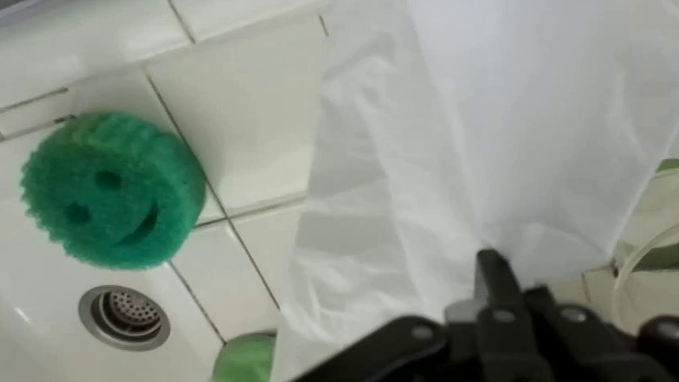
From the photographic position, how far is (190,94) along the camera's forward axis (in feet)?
1.21

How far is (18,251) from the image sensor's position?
0.70 meters

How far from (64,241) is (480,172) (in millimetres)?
306

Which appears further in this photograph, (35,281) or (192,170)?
(35,281)

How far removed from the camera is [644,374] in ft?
0.30

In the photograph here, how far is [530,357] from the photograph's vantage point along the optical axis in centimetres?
10.1

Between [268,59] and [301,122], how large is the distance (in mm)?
42

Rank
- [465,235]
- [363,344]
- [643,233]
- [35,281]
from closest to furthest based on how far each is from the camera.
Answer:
[363,344] < [465,235] < [643,233] < [35,281]

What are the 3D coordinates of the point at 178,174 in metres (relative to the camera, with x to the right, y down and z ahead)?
(-0.094, -0.009, 0.363)

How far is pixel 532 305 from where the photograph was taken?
130 mm

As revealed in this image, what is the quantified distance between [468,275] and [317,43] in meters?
0.21

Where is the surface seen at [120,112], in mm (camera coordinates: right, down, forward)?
(-130, -47, 374)

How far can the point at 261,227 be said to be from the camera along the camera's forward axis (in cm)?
41.4

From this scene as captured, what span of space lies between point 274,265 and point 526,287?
304 mm

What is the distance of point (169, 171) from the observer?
0.36 metres

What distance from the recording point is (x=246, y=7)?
1.106 ft

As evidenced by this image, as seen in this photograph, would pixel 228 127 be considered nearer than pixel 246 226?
Yes
